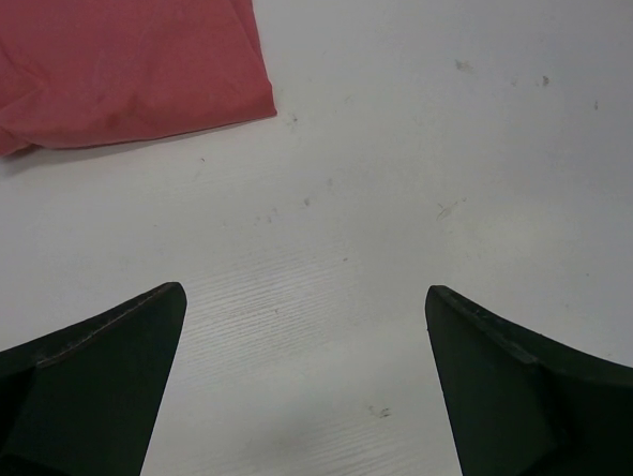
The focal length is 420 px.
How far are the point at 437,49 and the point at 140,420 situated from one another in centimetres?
45.3

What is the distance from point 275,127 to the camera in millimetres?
401

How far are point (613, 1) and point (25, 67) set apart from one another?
24.99 inches

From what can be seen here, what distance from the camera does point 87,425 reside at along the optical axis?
0.089m

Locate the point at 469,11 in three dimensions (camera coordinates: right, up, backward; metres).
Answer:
(0.172, 0.254, -0.467)

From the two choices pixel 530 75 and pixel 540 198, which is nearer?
pixel 540 198

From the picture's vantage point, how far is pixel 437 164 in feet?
1.330

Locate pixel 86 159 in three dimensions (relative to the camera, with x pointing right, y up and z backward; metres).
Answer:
(-0.206, 0.070, -0.374)

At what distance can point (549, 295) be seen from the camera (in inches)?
14.86

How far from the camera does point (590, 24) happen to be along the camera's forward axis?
0.480m

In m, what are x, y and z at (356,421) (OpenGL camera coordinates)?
(0.032, -0.147, -0.330)

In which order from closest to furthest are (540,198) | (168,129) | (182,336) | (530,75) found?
(182,336), (168,129), (540,198), (530,75)

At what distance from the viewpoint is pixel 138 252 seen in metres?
0.354

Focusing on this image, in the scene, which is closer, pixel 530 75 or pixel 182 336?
pixel 182 336

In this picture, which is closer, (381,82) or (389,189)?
(389,189)

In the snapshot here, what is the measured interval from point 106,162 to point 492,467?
381mm

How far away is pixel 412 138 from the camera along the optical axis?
411mm

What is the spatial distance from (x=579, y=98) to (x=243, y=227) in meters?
0.384

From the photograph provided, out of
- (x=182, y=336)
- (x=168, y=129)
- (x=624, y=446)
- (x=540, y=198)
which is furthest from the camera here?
(x=540, y=198)

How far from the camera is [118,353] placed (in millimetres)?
103

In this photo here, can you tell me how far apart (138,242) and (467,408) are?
1.033 feet

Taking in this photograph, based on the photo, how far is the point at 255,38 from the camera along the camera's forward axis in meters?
0.422

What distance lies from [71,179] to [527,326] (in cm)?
42.3
